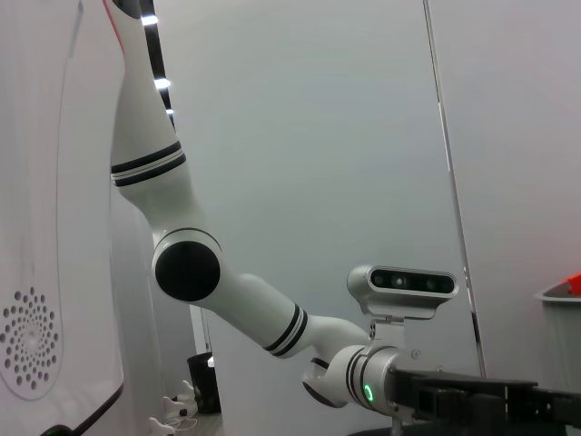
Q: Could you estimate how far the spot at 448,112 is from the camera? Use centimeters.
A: Along the camera's viewing axis, the spot at 448,112 is 74.2 centimeters out.
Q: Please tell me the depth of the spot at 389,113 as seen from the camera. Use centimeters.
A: The spot at 389,113 lies at roughly 75.1 centimeters from the camera.
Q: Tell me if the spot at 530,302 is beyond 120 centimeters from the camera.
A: No.
